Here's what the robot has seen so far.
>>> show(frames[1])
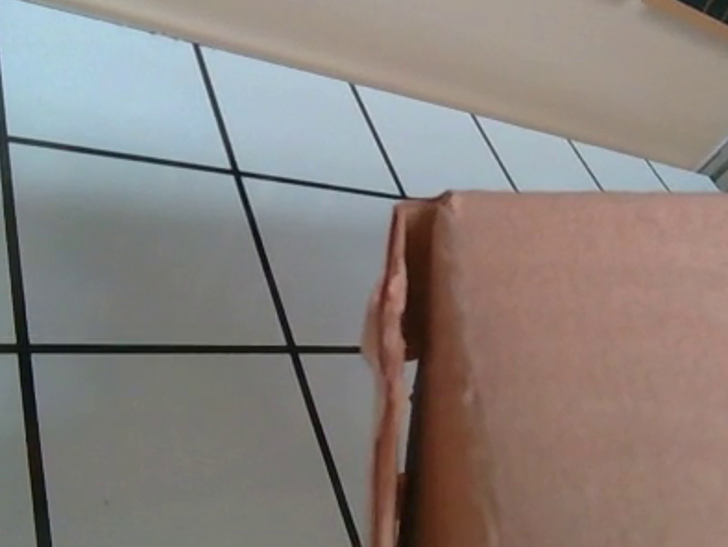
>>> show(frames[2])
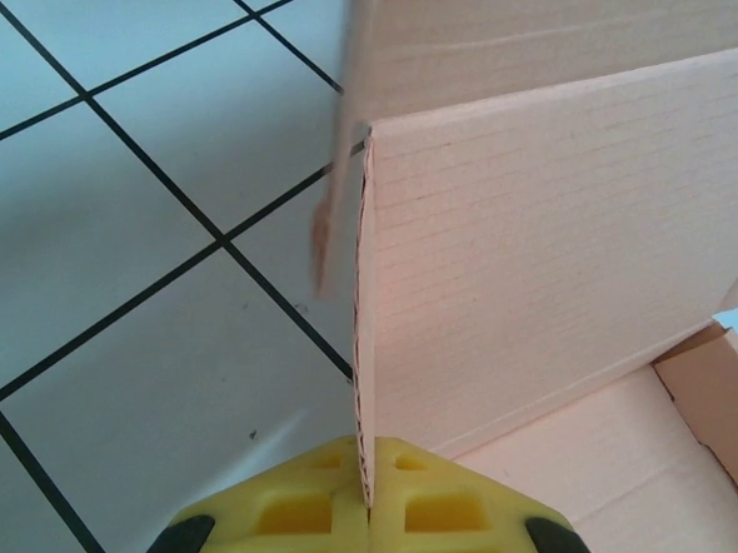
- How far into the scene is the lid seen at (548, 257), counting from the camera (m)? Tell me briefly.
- 0.105m from the camera.
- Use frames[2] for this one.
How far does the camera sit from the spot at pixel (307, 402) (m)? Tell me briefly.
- About 0.182m from the camera.
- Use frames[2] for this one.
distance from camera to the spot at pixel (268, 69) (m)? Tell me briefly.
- 0.252m from the camera.
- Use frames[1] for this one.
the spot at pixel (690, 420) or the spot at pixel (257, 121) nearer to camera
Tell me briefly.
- Looks like the spot at pixel (690, 420).
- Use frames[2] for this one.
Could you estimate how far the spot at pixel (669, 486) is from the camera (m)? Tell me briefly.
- Somewhere near 0.187m.
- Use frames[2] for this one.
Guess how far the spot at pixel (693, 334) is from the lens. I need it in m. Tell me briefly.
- Estimated at 0.186m.
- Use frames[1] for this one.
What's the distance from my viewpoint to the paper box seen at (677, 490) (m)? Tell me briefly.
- About 0.056m from the camera.
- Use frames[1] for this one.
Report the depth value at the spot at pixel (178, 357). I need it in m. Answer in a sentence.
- That's 0.265m.
